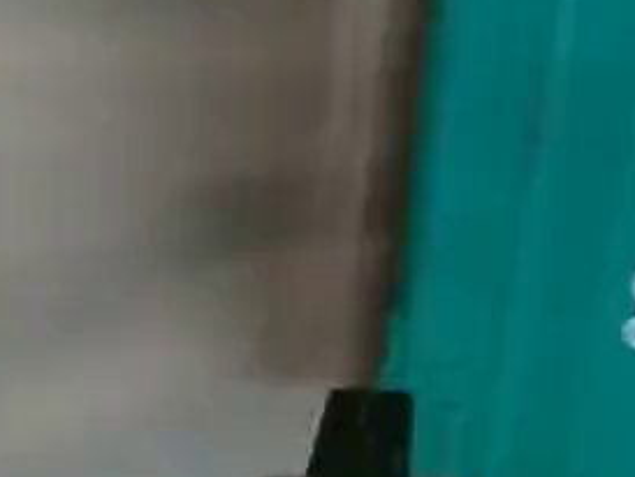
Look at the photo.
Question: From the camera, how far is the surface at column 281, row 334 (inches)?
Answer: 14.1 in from the camera.

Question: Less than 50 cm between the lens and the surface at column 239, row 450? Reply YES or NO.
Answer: YES

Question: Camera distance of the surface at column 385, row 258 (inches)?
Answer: 14.7 in.

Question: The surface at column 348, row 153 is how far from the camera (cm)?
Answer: Estimated at 34.3 cm.

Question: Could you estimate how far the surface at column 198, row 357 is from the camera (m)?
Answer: That's 0.340 m.

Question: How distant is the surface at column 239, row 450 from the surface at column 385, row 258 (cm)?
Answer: I'd say 9.5 cm.

